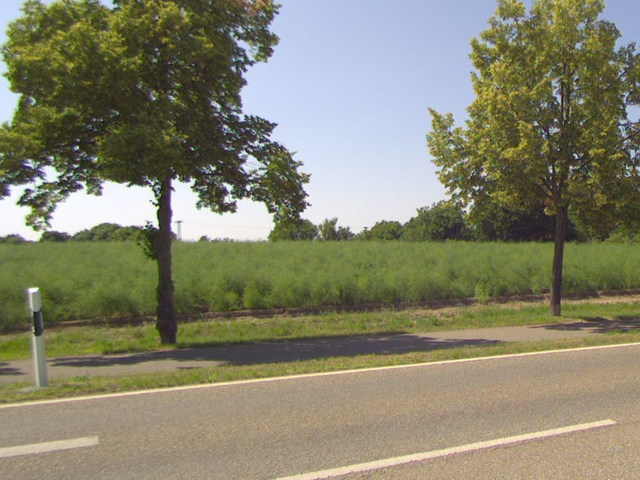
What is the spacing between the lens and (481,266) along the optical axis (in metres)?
24.9

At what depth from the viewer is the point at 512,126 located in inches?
591

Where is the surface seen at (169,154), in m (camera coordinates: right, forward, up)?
(-2.29, 10.09, 1.28)

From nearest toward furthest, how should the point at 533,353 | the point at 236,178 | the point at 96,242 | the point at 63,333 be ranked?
1. the point at 533,353
2. the point at 236,178
3. the point at 63,333
4. the point at 96,242

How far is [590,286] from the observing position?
78.2ft

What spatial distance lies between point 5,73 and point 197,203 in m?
5.00

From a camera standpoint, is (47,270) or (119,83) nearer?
(119,83)

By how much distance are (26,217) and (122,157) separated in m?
3.15

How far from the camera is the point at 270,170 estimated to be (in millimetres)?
14445

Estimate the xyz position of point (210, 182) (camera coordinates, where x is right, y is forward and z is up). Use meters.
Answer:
(-2.32, 13.96, 1.20)

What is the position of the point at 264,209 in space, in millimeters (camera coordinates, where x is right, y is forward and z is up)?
(-1258, 14981, 707)

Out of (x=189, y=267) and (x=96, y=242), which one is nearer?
(x=189, y=267)

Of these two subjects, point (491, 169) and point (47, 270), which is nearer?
point (491, 169)

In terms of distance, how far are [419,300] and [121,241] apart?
30152 mm

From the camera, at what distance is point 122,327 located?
17.4 m

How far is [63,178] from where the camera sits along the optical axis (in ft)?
40.6

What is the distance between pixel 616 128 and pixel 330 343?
959cm

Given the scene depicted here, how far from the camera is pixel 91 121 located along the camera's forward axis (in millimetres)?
12170

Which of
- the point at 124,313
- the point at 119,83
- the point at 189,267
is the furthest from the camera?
the point at 189,267

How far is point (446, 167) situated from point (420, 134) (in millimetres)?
1453

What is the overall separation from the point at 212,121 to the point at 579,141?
840cm

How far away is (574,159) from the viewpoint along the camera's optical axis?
16.4 m

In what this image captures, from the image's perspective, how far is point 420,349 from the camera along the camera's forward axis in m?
9.31
